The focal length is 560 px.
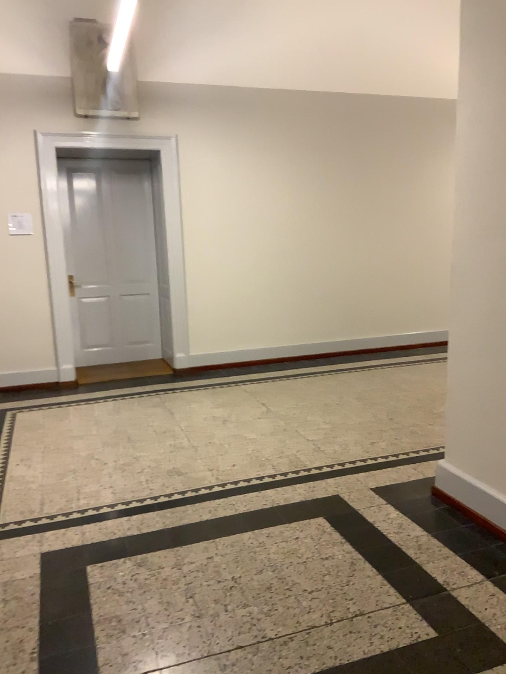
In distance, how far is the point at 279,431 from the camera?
423 cm

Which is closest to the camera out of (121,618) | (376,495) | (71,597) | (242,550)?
(121,618)

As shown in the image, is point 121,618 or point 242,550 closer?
point 121,618

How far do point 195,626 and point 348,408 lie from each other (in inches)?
112

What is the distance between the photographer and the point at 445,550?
8.58ft

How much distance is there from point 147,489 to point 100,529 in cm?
47

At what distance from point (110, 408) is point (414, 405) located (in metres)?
2.61

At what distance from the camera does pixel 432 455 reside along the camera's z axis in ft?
12.3

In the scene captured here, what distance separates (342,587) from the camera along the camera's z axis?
2367mm

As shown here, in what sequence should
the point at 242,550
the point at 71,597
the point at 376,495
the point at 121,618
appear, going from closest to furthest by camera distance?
the point at 121,618
the point at 71,597
the point at 242,550
the point at 376,495

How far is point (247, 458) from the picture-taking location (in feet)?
12.3

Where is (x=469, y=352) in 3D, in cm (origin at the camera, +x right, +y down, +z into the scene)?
(112, 12, 290)

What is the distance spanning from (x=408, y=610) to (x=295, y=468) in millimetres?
1414

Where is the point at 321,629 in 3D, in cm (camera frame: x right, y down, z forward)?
(26, 113, 213)

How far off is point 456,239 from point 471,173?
34 cm

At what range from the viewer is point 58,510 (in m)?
3.09

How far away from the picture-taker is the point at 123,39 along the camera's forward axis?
13.0 feet

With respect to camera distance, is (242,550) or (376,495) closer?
(242,550)

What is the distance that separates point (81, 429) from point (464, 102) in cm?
344

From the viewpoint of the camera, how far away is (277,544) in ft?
8.85

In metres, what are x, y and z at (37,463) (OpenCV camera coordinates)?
(-1.44, 0.90, 3.76)

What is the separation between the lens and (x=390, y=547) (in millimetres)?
2656
